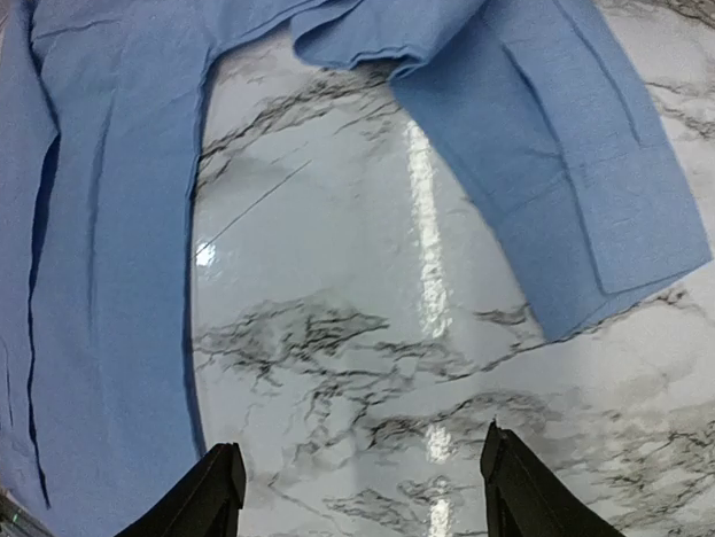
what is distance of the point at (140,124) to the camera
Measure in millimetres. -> approximately 224 mm
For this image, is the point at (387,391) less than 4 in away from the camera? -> no
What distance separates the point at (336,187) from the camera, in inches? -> approximately 7 in
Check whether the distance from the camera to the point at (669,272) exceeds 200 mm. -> no
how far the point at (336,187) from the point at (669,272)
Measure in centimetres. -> approximately 16 cm
